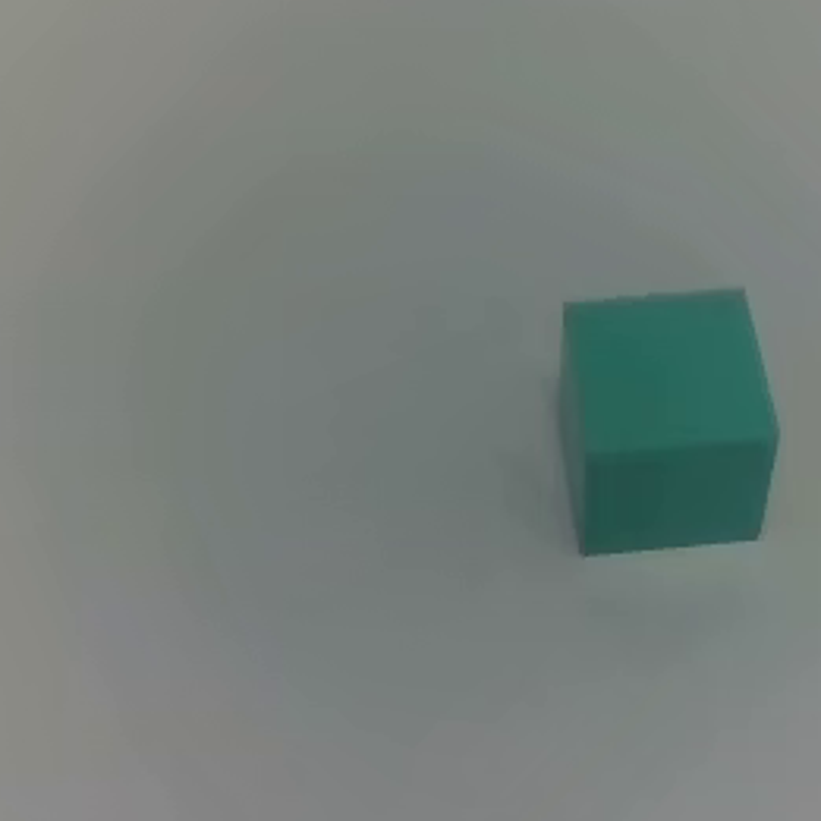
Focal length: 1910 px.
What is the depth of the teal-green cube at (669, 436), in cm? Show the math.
Actual span ~ 5.5 cm
Opposite edges: (656, 298), (680, 545)
Apparent span = sqrt((680 - 656)**2 + (545 - 298)**2) = 248 px
Depth = focal length * actual span / apparent span = 1910 * 5.5 / 248 = 42.4 cm
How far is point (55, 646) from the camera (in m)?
0.412
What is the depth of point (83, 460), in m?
0.440
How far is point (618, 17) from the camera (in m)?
0.525
